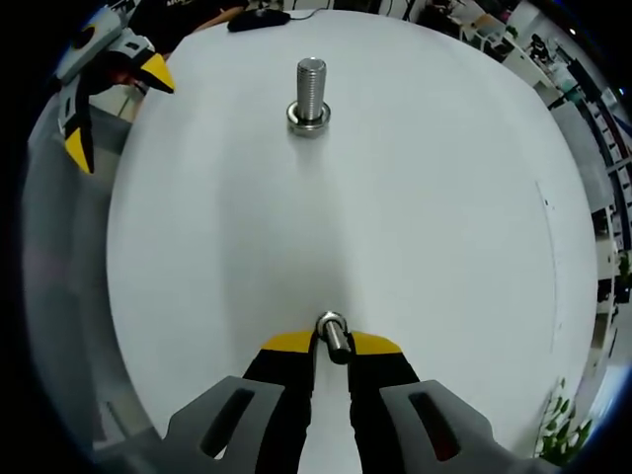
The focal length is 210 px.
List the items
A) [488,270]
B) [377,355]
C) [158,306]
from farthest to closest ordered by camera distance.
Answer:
[488,270] > [158,306] > [377,355]

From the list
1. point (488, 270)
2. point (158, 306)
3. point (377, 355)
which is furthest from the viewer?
point (488, 270)

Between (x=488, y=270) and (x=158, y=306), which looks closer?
(x=158, y=306)

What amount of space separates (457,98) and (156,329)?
43.1 cm

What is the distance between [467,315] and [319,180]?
6.76 inches

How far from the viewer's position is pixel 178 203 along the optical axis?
14.2cm

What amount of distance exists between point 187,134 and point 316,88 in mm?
135

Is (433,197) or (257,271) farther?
(433,197)

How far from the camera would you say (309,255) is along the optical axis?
0.471 feet

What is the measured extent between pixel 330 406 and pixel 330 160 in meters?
0.19

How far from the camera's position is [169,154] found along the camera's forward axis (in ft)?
0.49

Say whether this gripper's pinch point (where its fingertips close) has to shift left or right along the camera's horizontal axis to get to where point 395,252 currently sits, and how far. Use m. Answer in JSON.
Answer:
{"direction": "right", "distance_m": 0.049}

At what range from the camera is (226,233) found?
5.58 inches

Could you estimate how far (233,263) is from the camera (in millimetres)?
139

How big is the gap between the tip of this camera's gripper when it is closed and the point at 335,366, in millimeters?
29

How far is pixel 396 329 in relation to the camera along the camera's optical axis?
0.14 meters

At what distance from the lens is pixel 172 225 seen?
0.14 meters

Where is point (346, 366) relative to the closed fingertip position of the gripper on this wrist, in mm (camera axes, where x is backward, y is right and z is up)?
(-5, 12, -29)

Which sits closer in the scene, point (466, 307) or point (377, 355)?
point (377, 355)

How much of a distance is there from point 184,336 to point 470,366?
0.26 m

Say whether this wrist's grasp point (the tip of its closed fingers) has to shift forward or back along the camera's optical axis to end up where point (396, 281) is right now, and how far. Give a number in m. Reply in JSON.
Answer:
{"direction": "forward", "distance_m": 0.019}

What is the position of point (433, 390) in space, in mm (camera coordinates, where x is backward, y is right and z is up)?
(-49, 37, -50)

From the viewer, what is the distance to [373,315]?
0.458 feet

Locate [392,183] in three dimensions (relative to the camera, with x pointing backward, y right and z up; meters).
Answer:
(-0.158, 0.056, 0.047)

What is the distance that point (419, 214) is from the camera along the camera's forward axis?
155mm

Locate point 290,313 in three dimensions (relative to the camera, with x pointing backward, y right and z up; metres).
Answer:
(-0.136, -0.022, -0.049)

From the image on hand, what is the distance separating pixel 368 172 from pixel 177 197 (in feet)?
0.53
